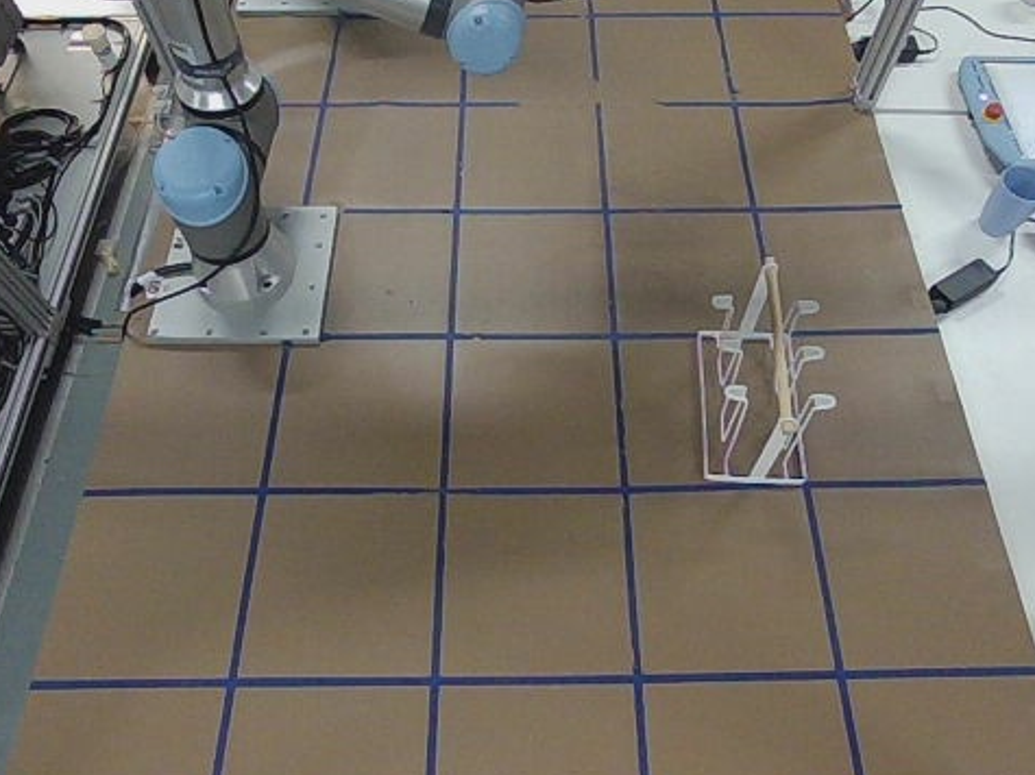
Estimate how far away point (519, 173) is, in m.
1.340
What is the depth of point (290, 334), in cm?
117.7
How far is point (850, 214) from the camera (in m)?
1.290
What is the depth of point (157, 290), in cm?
121.5
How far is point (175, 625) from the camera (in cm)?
97.9
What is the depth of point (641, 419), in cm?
111.1
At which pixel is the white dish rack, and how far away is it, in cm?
(759, 416), 110.7 cm
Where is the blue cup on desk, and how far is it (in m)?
(1018, 192), 1.301 m
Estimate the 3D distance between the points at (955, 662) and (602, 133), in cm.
95.1
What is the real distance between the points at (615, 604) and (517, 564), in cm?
13.0
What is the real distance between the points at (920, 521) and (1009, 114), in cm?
86.4
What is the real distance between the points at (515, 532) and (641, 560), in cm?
16.4
